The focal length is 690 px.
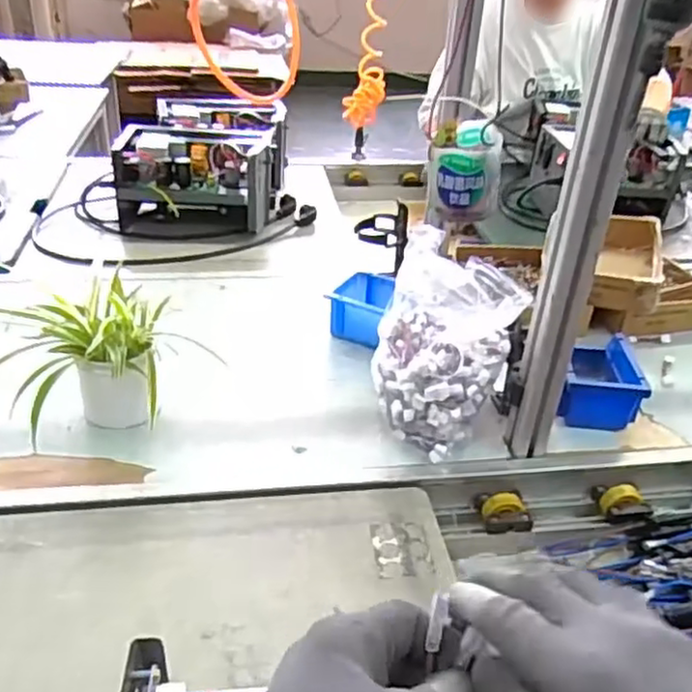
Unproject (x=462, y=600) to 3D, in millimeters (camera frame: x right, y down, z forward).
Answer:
(53, 115, 313)

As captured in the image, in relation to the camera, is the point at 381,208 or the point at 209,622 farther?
the point at 381,208

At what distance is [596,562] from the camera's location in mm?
799

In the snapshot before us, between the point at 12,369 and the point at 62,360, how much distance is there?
5.4cm

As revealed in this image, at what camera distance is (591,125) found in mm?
625

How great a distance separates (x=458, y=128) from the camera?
2.010 ft

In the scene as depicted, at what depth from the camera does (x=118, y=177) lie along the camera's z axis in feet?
4.139

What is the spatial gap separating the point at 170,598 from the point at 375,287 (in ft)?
1.877

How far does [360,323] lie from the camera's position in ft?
3.292

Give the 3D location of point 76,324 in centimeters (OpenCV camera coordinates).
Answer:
(-30.9, -2.5, 79.5)

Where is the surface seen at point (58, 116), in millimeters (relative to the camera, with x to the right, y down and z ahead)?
(-789, -630, 1902)

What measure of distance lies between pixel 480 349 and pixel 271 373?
1.028 feet

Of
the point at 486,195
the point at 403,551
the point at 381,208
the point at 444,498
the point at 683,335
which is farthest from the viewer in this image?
the point at 381,208

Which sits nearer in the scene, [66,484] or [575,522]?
[66,484]

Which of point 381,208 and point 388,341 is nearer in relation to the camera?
point 388,341

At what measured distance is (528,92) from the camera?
1728 mm

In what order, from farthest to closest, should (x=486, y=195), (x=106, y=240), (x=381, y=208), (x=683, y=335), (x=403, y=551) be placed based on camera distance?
(x=381, y=208), (x=106, y=240), (x=683, y=335), (x=403, y=551), (x=486, y=195)

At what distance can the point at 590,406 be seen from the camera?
0.860 meters

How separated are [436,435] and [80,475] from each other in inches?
15.83

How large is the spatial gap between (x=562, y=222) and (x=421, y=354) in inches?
8.45

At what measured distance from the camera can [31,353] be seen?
2.558ft

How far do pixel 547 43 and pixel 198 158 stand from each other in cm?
92.2

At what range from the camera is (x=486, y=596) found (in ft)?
1.017
